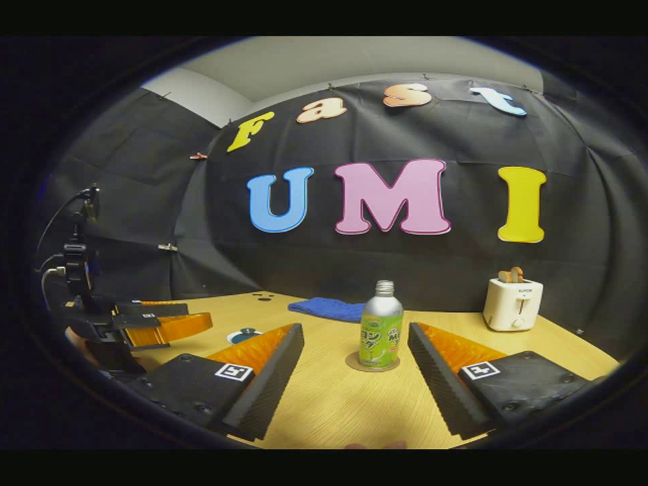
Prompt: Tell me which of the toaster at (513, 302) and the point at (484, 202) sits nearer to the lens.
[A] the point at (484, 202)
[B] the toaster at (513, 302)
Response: [B]

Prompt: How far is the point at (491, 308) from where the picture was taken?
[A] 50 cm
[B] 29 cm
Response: [A]

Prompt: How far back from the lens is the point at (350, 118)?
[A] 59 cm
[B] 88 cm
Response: [B]

